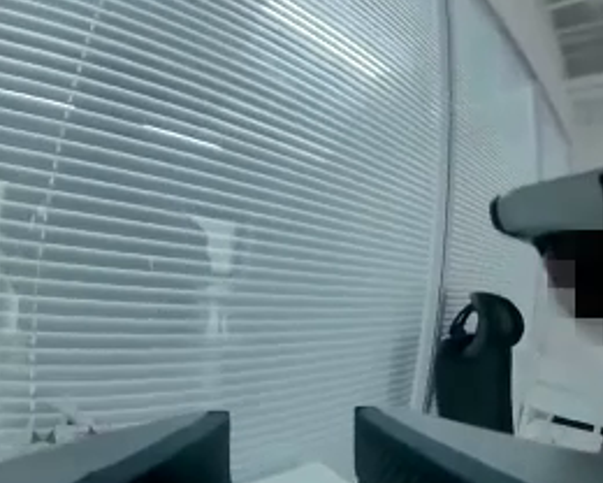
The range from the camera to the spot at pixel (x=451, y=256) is 99.2 cm.
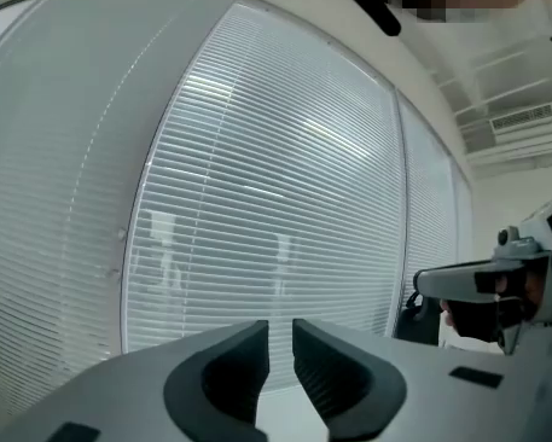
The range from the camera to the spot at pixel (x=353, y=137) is 71.8 cm.
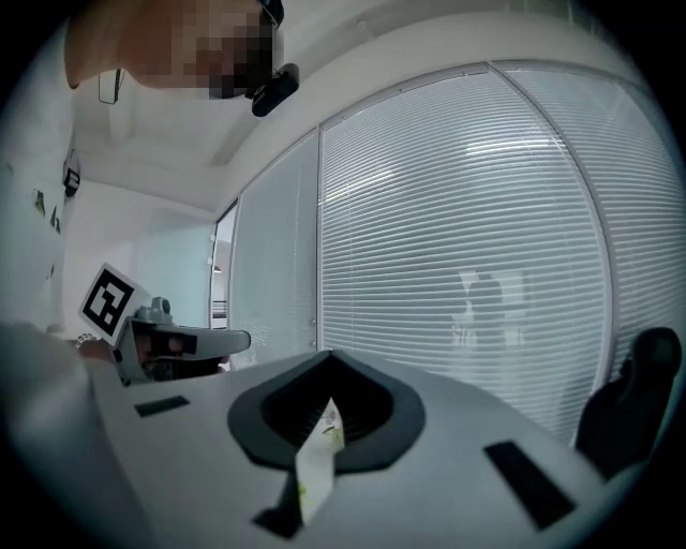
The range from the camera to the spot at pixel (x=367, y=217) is 62.0 cm.
